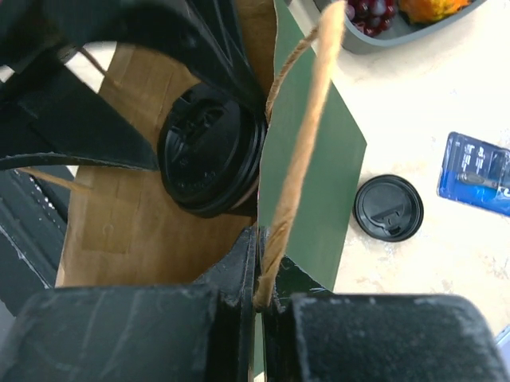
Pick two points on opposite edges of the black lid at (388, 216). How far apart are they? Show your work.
Physical size ≈ 9.1 cm
Edge pixels: (388, 175), (388, 241)
Apparent size = 241 - 175 = 66 px
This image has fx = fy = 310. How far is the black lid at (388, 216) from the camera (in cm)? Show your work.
Distance = focal length × physical size / apparent size = 310 × 9.1 / 66 = 42.7 cm
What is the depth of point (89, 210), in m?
0.20
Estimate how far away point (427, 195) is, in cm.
46.7
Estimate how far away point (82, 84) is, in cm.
18.2
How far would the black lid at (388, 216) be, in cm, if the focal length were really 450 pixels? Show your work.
Distance = focal length × physical size / apparent size = 450 × 9.1 / 66 = 62.0 cm
